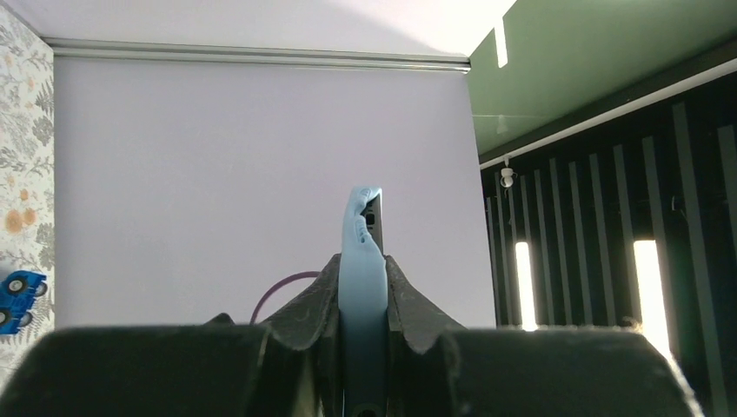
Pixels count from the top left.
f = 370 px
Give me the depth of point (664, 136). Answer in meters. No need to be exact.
approx. 1.66 m

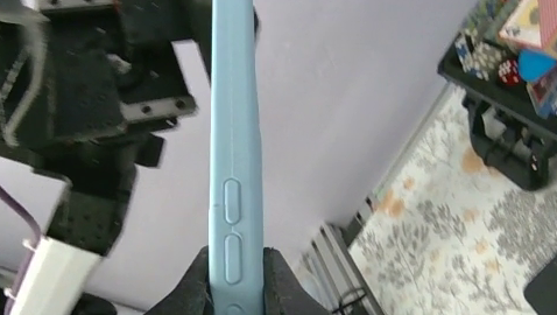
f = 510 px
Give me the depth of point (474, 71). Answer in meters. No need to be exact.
approx. 0.59 m

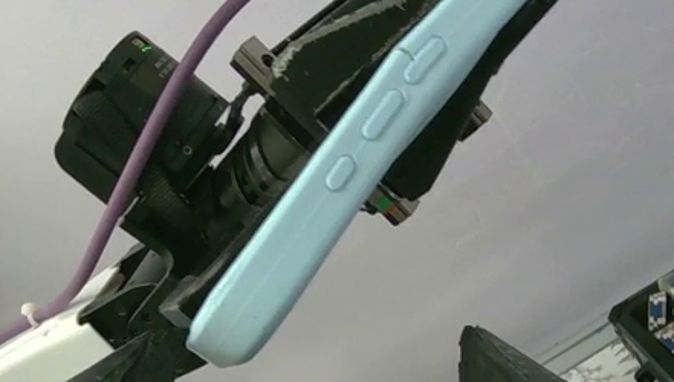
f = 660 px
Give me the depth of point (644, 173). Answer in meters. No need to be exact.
approx. 0.75 m

